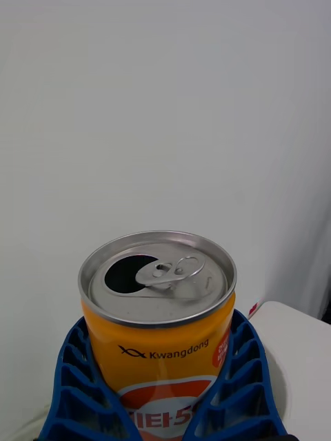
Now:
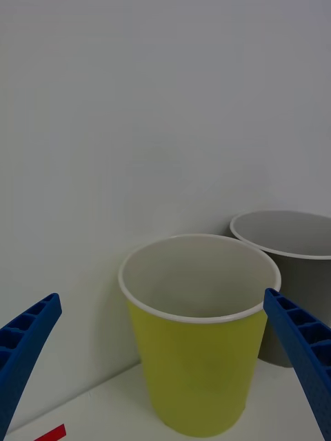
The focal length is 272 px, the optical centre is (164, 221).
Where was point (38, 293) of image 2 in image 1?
out of view
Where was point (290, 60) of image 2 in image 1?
[182, 141]
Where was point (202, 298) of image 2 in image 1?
out of view
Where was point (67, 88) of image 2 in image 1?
out of view
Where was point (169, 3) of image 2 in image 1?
out of view
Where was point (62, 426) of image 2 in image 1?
out of view
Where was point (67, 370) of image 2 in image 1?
out of view
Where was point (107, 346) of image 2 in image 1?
out of view
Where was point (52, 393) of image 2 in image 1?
out of view
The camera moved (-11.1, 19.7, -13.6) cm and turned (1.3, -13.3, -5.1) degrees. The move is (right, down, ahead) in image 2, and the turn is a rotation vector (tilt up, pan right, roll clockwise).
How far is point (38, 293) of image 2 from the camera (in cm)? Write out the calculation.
In image 1: out of view, so can't triangulate
Estimated depth ~ 35.3 cm
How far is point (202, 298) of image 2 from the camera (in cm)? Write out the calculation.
In image 1: out of view, so can't triangulate
Estimated depth ~ 46.6 cm
